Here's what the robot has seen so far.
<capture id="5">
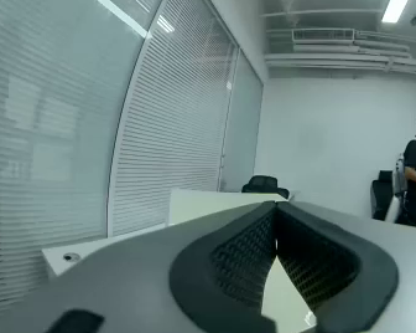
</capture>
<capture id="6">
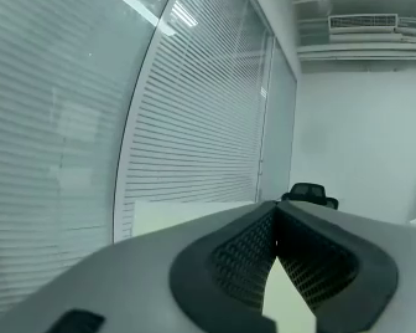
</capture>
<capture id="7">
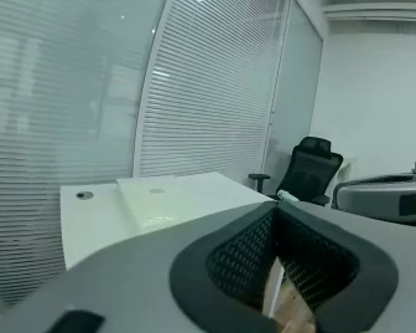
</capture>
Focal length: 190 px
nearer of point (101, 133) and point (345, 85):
point (101, 133)
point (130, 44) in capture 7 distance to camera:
0.7 m
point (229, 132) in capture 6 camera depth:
1.1 m
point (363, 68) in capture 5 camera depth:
1.7 m
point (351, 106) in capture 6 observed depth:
1.8 m
